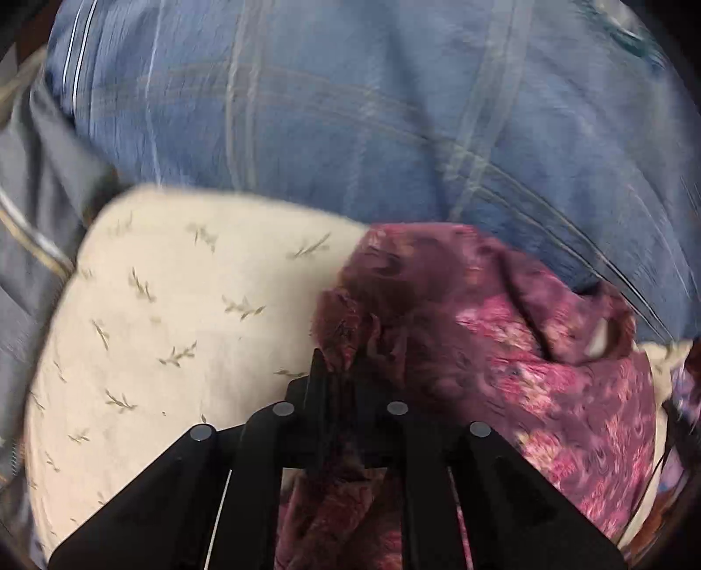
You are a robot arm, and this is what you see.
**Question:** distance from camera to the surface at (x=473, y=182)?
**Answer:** 13.8 centimeters

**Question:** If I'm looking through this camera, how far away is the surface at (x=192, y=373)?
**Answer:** 11.1 centimeters

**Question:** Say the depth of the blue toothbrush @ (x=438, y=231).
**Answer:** No blue toothbrush visible

